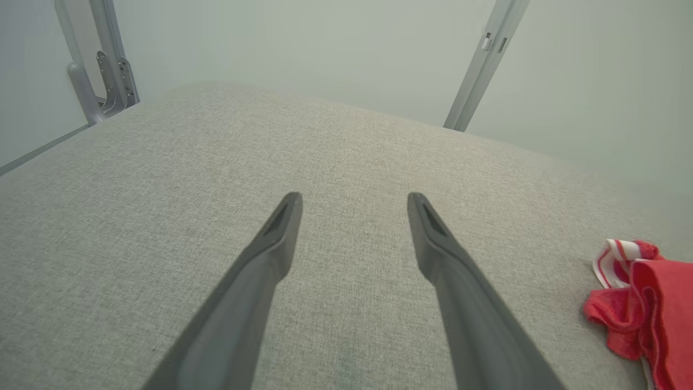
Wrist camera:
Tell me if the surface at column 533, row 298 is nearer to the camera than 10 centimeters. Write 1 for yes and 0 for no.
0

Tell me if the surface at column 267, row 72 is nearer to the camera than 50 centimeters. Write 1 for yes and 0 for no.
0

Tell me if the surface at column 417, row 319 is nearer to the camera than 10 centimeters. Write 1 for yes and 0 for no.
0

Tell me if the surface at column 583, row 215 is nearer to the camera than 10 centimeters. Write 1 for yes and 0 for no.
0

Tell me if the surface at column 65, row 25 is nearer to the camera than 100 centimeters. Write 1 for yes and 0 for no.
1

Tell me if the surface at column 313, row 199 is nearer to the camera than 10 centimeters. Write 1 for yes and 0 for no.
0

